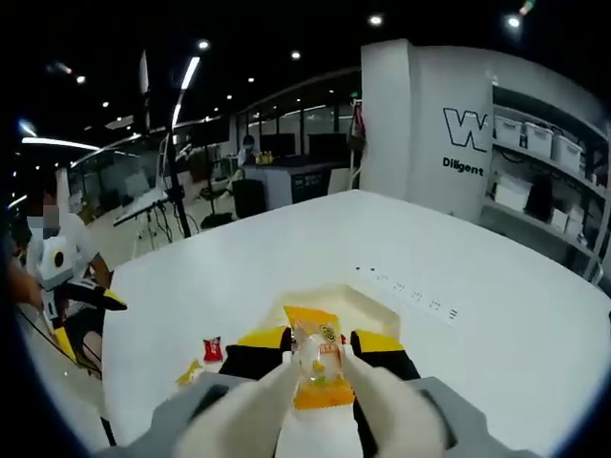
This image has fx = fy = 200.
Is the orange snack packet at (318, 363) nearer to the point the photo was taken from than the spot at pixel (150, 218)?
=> yes
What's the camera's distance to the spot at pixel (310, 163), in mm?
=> 2334 millimeters or so.
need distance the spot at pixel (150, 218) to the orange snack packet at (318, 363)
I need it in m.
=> The distance is about 3.837 meters.
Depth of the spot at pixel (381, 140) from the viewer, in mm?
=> I'd say 2187 millimeters.
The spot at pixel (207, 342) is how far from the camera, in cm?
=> Estimated at 25.2 centimeters.
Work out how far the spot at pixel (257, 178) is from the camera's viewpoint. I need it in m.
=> 2.561 meters from the camera.
